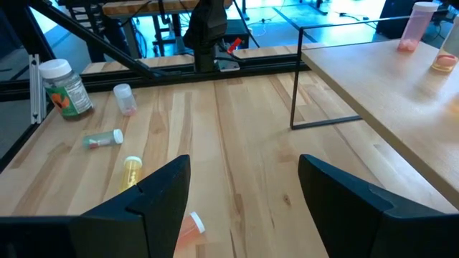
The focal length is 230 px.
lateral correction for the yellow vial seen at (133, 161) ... left
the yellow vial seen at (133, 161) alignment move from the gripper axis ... left: 157 millimetres / down: 119 millimetres
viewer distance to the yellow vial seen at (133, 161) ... 354 millimetres
